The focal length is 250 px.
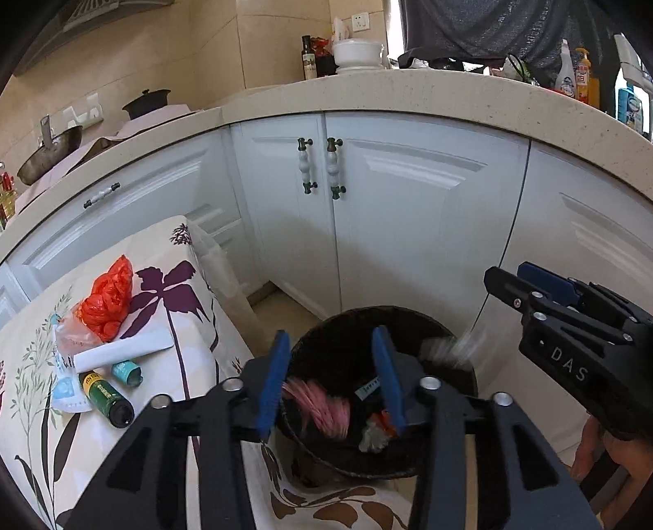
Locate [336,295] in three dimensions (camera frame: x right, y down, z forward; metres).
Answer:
(0.027, 0.086, 0.694)

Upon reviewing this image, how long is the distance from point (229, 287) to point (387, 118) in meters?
0.448

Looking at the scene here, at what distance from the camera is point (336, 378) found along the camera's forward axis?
1.405ft

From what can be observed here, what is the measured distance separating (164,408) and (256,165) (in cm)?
68.1

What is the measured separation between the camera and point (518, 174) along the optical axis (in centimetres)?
22.9

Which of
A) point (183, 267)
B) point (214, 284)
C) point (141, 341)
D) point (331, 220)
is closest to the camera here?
point (141, 341)

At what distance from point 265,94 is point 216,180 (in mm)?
350

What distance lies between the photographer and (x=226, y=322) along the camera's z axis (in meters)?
0.335

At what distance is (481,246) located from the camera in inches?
12.59

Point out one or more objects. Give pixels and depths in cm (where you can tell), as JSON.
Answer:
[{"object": "flowered cloth", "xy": [171, 285], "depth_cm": 22.4}, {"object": "dark round trash bin", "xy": [429, 326], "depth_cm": 37.4}, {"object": "green bottle", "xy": [107, 398]}, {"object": "teal cap", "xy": [127, 371], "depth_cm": 12.7}, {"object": "orange plastic bag", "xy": [107, 300]}, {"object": "red checked ribbon bow", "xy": [323, 410]}]

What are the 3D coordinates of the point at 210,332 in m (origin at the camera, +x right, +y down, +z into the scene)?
(-0.104, 0.060, 0.203)

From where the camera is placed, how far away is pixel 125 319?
0.188 meters

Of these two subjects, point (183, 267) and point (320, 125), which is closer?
point (183, 267)

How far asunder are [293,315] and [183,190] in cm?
59.4

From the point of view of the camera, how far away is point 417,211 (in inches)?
14.84

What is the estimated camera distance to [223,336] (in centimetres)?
26.0

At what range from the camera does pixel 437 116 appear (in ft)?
0.872

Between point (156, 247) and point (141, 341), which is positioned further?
point (156, 247)
